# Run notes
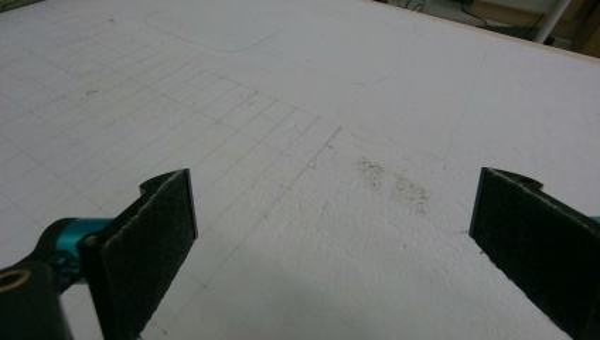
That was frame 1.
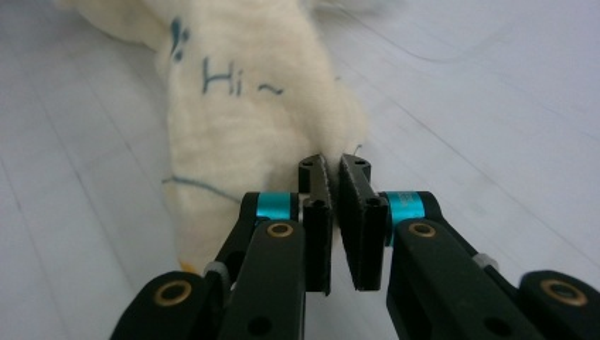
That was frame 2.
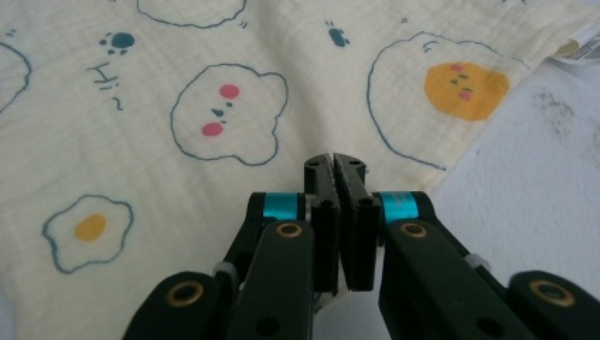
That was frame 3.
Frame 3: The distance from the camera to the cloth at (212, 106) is 0.132 meters.
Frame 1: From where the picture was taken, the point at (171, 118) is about 0.226 meters away.
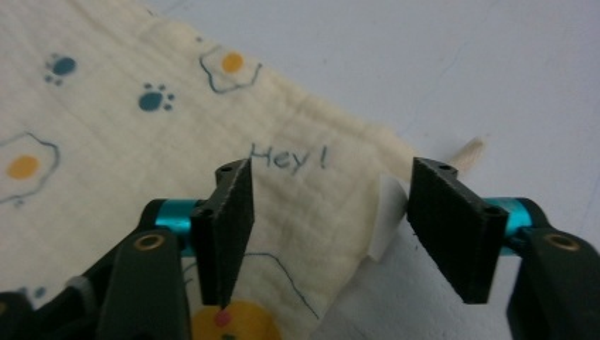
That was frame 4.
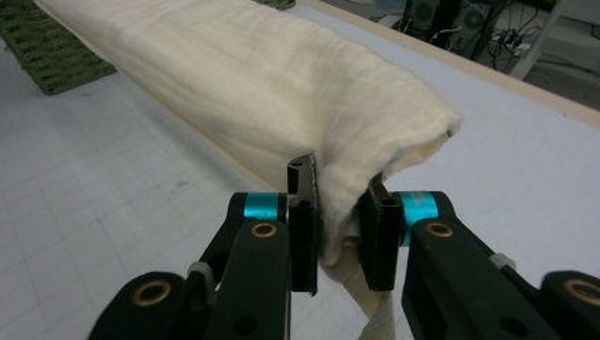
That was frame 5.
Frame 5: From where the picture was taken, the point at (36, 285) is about 0.196 meters away.
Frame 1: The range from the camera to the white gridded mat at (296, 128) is 0.225 meters.
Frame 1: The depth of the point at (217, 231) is 0.163 meters.
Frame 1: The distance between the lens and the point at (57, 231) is 0.069 meters.
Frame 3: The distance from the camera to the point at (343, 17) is 0.158 meters.
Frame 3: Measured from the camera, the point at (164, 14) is 0.158 meters away.
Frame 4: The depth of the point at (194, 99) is 0.133 meters.
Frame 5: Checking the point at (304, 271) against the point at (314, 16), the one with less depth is the point at (304, 271).
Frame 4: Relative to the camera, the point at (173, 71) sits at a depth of 0.141 meters.
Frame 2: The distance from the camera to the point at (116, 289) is 0.112 meters.
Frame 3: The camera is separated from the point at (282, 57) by 0.145 meters.
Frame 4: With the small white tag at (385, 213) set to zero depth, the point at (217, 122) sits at 0.025 meters.
